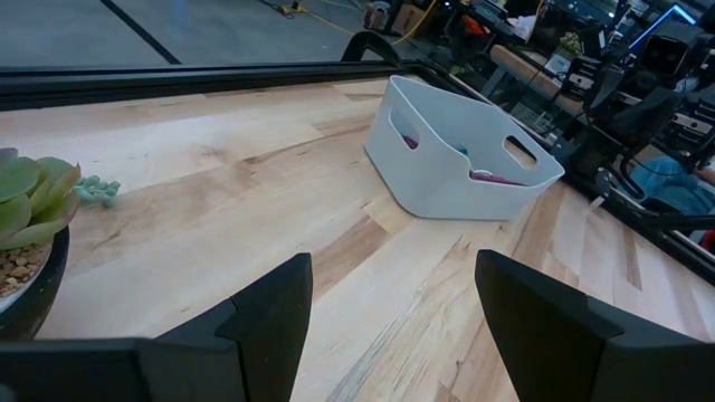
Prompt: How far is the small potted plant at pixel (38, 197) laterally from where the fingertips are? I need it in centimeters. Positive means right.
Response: -13

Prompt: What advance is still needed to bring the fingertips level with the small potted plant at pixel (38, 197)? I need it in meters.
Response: 0.03

